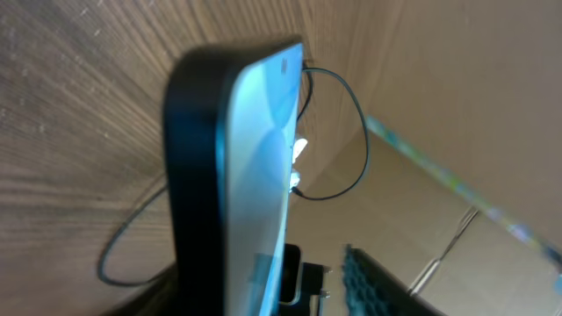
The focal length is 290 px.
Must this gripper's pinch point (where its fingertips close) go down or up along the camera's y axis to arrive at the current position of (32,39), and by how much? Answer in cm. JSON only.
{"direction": "up", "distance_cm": 9.5}

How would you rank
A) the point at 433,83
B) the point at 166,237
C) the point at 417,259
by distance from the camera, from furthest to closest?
1. the point at 417,259
2. the point at 433,83
3. the point at 166,237

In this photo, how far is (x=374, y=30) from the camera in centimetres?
49.7

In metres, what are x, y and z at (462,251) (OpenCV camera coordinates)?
(0.546, 0.281, 0.855)

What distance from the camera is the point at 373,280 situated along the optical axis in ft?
0.225

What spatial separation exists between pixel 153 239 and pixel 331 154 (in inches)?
24.50

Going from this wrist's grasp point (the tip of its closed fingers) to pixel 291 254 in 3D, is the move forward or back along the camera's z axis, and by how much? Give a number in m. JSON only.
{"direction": "forward", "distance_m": 0.122}

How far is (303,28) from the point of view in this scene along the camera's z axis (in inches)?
12.87

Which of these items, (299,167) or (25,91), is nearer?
(25,91)

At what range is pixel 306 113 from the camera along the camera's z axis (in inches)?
19.84

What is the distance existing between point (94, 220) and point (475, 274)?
0.979m

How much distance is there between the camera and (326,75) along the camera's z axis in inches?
18.12

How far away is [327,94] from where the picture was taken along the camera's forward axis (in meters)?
0.525

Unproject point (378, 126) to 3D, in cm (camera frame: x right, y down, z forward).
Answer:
(32.5, -10.7, 96.3)

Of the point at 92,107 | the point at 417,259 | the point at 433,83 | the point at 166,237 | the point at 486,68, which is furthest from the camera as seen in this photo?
the point at 417,259

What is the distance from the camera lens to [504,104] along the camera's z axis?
1.803 feet

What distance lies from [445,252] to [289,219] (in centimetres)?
48.8

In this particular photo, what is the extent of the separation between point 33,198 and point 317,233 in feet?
2.638

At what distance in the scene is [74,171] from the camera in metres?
0.214

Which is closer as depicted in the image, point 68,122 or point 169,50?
point 68,122

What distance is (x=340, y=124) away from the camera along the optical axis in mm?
737

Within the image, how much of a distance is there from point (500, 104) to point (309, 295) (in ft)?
1.893

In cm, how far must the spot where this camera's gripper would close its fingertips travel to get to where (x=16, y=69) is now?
16.7

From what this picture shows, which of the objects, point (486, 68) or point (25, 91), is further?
point (486, 68)

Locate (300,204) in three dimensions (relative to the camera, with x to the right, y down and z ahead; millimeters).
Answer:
(63, 155, 956)

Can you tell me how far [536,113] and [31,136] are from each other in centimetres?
71.4

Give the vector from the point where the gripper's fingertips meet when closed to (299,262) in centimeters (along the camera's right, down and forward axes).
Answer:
(1.4, 4.4, 11.8)
